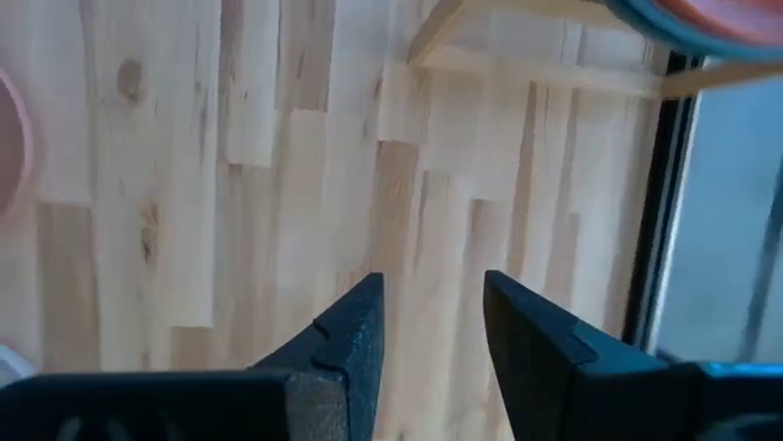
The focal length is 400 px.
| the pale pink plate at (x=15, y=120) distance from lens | 12 in |
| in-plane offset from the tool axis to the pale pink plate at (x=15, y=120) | left 12 in, up 1 in |
